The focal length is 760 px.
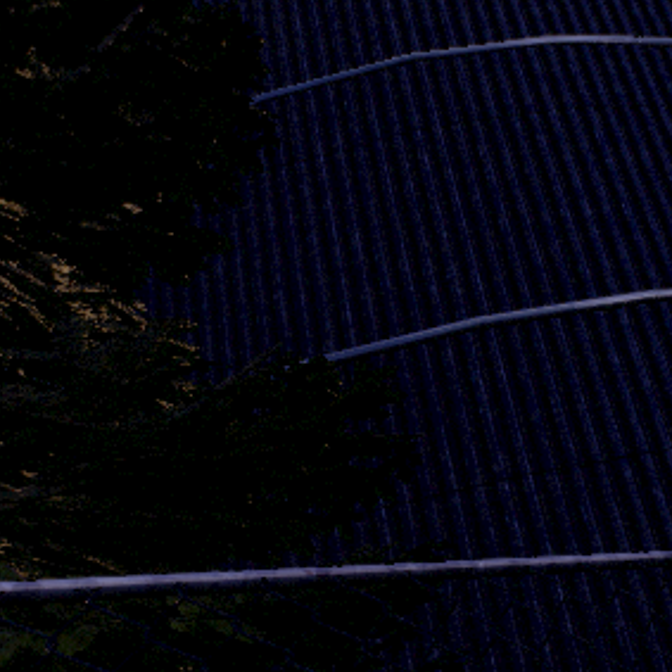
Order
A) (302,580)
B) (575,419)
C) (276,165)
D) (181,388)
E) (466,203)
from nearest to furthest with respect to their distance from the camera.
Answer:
(302,580)
(181,388)
(575,419)
(466,203)
(276,165)

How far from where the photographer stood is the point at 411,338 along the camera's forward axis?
20.3ft

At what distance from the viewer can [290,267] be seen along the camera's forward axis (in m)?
6.94

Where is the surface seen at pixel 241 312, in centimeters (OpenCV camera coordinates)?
(-78, -15, 692)

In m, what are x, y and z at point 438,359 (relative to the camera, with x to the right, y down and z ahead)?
(0.83, 0.21, 6.05)

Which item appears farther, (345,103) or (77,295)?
(345,103)

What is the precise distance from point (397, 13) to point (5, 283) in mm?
6389

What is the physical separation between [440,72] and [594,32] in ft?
5.55

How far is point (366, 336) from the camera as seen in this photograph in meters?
6.35

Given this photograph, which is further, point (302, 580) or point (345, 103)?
point (345, 103)

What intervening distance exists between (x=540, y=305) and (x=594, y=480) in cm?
159

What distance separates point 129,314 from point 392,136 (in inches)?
196

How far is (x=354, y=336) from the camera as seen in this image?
20.9 ft

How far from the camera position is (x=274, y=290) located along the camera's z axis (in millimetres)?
6883

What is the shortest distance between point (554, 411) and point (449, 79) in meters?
3.65

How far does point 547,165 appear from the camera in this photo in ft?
22.9

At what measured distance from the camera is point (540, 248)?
6482 millimetres

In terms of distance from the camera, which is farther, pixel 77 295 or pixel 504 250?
pixel 504 250

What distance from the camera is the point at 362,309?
21.3 feet

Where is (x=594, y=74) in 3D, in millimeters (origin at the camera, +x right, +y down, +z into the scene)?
(2544, -2469, 7607)

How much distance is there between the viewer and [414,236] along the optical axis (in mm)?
6761

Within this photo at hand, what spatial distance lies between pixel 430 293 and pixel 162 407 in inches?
133

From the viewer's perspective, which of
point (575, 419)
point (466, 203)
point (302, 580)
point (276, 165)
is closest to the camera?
point (302, 580)
